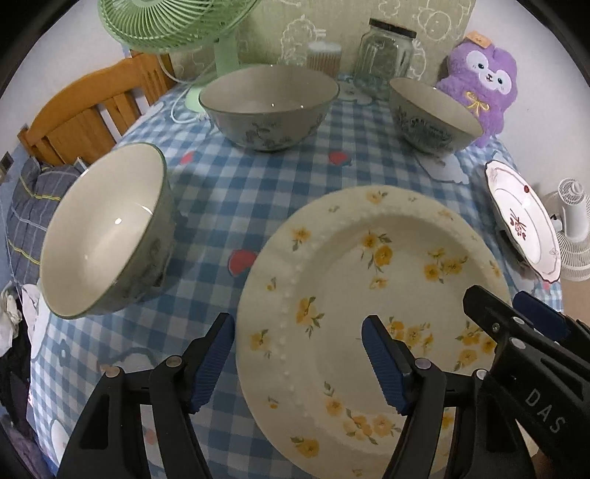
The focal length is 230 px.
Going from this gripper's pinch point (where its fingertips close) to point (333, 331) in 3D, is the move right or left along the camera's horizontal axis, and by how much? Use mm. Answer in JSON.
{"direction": "right", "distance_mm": 23}

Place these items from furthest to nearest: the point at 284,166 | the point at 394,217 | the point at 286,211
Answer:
the point at 284,166
the point at 286,211
the point at 394,217

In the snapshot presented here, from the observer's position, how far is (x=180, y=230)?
172mm

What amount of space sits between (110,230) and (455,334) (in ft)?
0.93

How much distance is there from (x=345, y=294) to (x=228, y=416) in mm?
114

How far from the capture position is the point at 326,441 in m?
0.09

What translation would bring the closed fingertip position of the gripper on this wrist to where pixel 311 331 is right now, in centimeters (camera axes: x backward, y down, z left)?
(0.1, 0.9, -0.8)

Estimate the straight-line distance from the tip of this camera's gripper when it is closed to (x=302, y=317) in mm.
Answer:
4

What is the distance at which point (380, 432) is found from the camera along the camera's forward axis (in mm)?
99

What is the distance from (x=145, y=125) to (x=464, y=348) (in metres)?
0.46

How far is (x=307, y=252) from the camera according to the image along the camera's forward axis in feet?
0.43

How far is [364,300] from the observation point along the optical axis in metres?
0.14

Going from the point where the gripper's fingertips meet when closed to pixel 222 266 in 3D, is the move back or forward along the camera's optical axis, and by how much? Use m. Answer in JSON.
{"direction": "forward", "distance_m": 0.029}

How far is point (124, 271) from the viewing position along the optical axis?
0.263ft

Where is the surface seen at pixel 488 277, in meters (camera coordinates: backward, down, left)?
(-0.130, 0.016, -0.150)

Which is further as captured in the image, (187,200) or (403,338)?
(187,200)

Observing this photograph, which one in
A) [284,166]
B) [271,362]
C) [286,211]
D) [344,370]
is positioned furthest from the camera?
[284,166]

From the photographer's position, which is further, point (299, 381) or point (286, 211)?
point (286, 211)

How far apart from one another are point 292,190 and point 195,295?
11.7cm

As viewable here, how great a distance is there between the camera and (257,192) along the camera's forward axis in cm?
18.9

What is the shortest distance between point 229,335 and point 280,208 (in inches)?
4.41

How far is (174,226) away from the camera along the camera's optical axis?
5.07 inches

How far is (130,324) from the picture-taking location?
0.14m

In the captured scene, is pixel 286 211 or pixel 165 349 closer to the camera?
pixel 165 349

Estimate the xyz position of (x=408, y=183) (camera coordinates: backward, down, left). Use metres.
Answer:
(-0.203, -0.075, -0.112)

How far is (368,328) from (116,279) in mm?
122

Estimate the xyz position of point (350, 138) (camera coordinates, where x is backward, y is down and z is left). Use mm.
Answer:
(-228, -135, -60)
